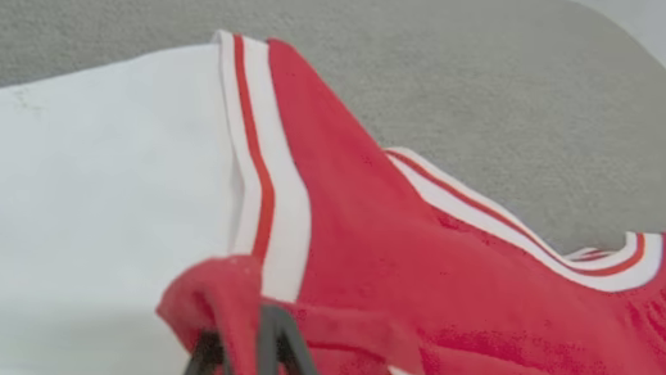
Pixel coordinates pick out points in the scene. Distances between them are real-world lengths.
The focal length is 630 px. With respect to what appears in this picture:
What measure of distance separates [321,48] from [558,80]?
0.663 ft

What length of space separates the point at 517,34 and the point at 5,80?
37.5 cm

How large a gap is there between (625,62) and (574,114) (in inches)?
7.30

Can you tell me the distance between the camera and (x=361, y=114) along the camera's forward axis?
292mm

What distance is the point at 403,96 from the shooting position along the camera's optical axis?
1.059ft

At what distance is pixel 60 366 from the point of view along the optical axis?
0.130 m

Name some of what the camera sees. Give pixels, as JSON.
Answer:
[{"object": "white sleeve", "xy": [18, 274]}]

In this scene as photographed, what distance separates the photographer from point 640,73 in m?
0.565

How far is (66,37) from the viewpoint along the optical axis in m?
0.234

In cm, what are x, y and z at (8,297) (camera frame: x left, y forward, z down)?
(7.2, 13.0, 2.4)

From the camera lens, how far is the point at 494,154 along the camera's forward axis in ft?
1.079

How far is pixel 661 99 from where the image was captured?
1.768 ft

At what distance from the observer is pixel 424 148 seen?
0.985 ft

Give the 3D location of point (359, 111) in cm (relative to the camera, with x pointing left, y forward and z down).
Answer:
(-1.1, 29.5, -3.4)
